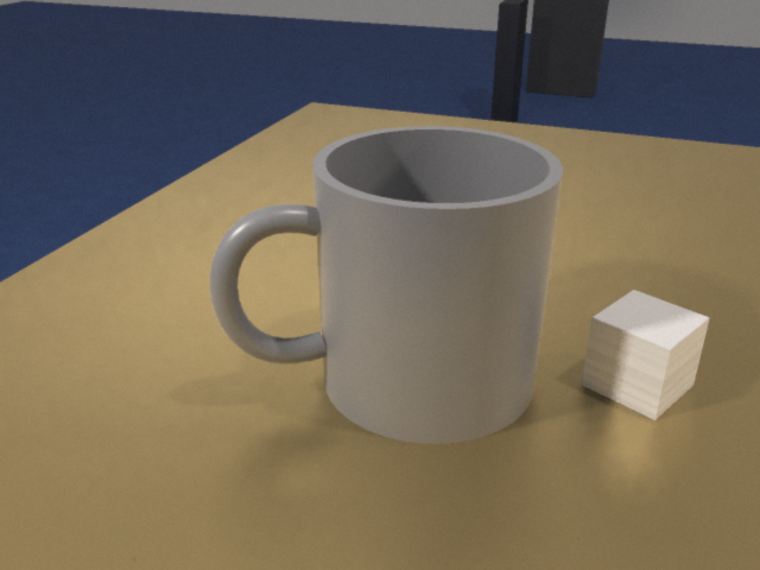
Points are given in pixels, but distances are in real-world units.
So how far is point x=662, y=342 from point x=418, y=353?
9.1 centimetres
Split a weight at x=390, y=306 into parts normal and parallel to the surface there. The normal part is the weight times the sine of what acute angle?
1 degree
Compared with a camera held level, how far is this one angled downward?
28 degrees
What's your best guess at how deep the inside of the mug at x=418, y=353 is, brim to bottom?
8.3 centimetres
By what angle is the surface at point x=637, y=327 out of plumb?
89 degrees
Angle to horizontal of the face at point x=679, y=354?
90 degrees
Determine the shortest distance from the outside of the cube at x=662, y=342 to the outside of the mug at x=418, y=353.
1.8 centimetres
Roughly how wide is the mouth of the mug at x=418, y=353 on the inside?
7.8 centimetres
